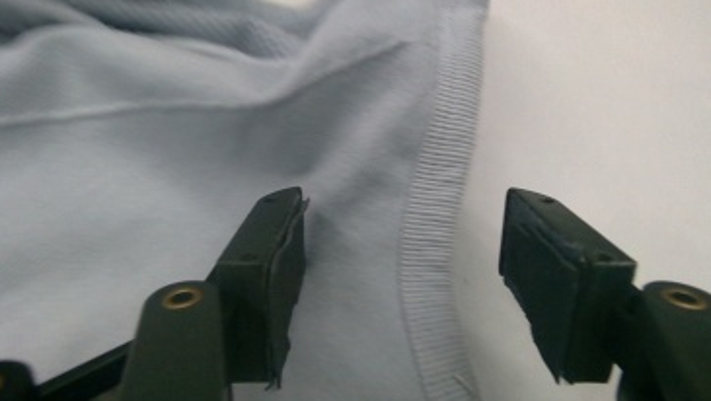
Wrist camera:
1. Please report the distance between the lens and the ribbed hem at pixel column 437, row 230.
Looks like 103 mm.
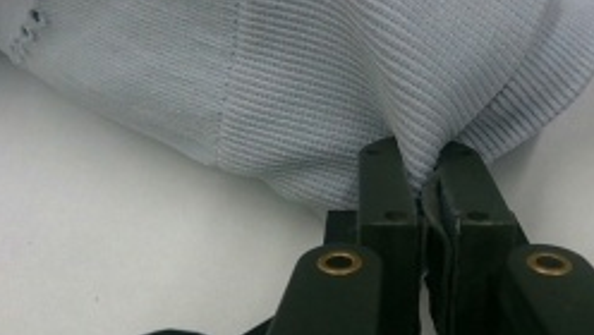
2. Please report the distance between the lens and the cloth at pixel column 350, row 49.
Looks like 101 mm.
